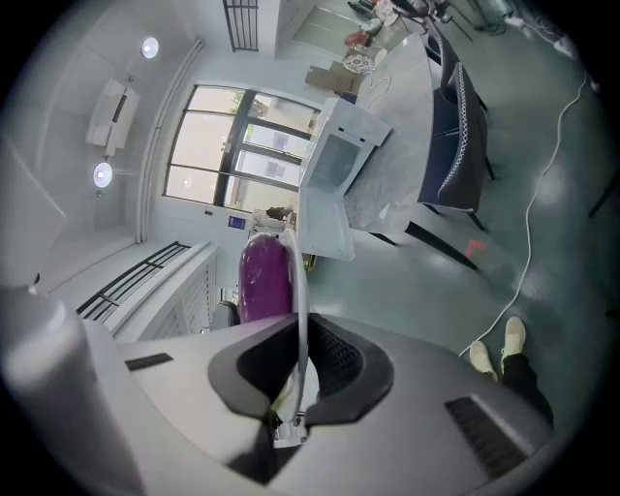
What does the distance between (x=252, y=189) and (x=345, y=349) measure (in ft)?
13.859

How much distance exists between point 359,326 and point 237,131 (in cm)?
465.4

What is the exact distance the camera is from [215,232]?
3.603 meters

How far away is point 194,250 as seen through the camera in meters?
2.981

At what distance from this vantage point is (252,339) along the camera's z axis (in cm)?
6.4

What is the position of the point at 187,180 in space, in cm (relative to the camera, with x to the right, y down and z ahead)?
(-330.9, -177.9, 309.6)

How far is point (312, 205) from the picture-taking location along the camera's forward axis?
0.641 m

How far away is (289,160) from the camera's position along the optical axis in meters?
3.612

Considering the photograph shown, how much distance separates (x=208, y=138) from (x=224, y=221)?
2.349 metres

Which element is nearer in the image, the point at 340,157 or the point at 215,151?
the point at 340,157

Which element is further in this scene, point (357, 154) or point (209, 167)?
point (209, 167)

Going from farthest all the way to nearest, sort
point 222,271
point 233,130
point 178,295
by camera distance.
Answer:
point 222,271
point 233,130
point 178,295

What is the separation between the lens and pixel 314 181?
27.25 inches

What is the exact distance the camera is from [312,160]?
0.585 meters

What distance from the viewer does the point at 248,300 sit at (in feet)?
0.351

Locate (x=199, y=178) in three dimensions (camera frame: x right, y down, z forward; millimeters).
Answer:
(-2960, -1811, 3178)

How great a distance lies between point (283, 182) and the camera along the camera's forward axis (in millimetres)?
3779

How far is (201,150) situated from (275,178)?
2.215 m

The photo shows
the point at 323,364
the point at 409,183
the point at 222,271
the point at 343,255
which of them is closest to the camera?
the point at 323,364

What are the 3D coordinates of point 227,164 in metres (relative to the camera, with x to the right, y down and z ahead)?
(-2.159, -2.157, 3.260)

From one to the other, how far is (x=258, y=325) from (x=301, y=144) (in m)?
4.491

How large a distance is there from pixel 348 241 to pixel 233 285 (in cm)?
458.4

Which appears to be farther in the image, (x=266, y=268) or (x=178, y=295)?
(x=178, y=295)
